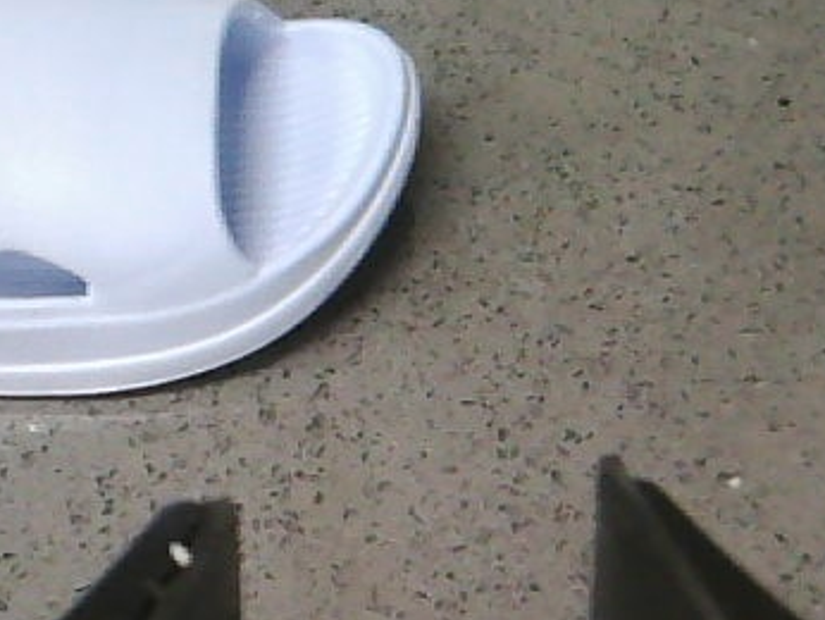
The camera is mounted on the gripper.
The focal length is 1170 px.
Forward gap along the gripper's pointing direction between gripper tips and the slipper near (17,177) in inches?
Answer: approx. 5.4 inches
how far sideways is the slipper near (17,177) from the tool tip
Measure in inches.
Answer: left: 3.2 inches
